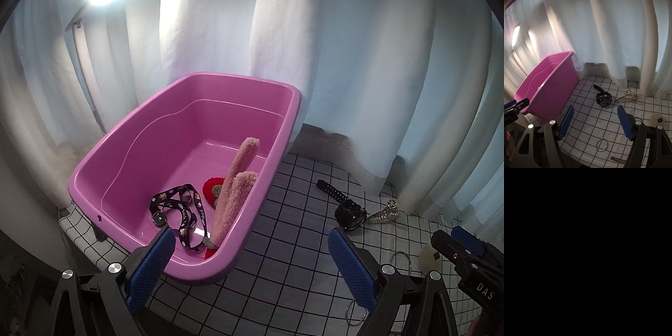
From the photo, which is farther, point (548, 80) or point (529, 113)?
point (529, 113)

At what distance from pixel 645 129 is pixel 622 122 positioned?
1.33 inches

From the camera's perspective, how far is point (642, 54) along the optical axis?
230 millimetres

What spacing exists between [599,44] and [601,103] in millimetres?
266

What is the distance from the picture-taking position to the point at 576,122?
1.046 feet

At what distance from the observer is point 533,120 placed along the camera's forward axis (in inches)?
14.48

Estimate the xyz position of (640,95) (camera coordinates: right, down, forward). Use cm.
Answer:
(24.5, 5.1, 31.6)

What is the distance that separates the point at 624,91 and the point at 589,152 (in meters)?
0.31

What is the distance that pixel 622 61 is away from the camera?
27.1 centimetres

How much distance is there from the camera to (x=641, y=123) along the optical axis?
6.2 centimetres

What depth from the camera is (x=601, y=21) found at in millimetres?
183

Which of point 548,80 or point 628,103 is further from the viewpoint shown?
point 628,103

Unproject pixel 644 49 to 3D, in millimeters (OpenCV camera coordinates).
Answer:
(189, -122, 203)

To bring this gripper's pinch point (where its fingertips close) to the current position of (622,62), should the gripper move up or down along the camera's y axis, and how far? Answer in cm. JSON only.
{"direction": "up", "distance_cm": 12.5}

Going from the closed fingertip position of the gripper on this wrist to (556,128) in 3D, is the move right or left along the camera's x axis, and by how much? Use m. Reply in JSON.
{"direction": "left", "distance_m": 0.048}

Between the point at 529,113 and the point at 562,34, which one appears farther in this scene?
the point at 529,113

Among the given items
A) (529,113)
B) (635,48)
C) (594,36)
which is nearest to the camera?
(635,48)

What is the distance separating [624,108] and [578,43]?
0.36 m

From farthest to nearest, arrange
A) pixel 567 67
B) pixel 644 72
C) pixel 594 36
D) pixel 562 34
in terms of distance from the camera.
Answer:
1. pixel 567 67
2. pixel 594 36
3. pixel 562 34
4. pixel 644 72

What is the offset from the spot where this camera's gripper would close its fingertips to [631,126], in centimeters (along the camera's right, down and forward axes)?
(3.0, 0.0, -6.4)

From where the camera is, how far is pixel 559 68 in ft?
0.97

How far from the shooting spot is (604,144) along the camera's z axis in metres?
0.23

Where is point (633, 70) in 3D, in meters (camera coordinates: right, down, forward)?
(0.224, -0.071, 0.341)

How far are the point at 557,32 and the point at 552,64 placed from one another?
9.73 inches

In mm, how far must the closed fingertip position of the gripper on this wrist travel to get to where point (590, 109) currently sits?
229

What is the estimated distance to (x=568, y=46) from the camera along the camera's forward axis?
0.36 meters

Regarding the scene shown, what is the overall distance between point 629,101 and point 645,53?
0.21 metres
